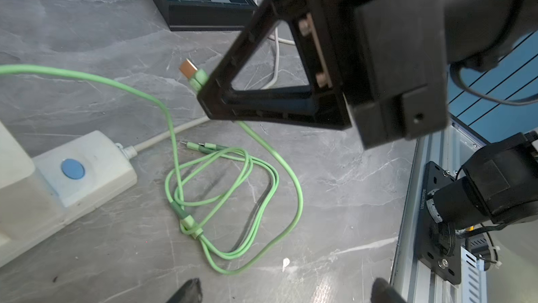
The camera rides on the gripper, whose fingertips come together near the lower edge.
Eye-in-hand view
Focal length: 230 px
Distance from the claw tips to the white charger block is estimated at 0.164 meters.
